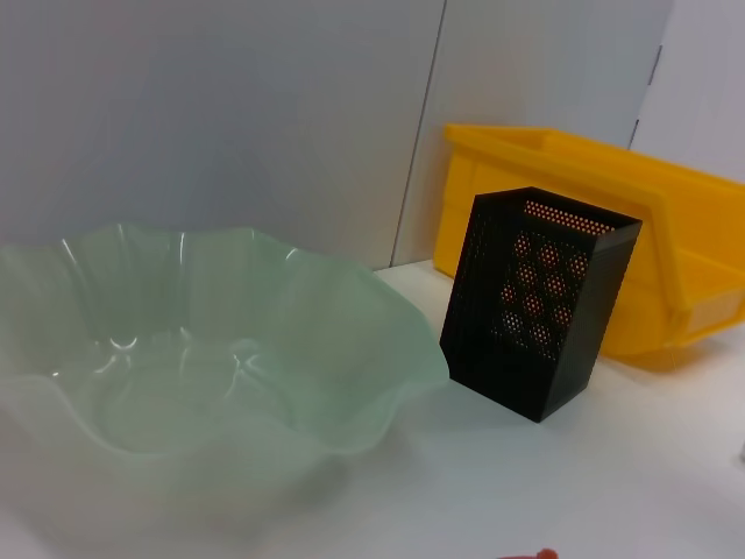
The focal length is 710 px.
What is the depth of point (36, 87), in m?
0.328
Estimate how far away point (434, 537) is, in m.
0.292
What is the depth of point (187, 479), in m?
0.282
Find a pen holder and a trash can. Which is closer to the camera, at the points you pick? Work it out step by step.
Pen holder: at (538, 303), depth: about 38.0 cm
Trash can: at (582, 188), depth: about 47.7 cm
Depths: 38.0 < 47.7
Closer to the camera: pen holder
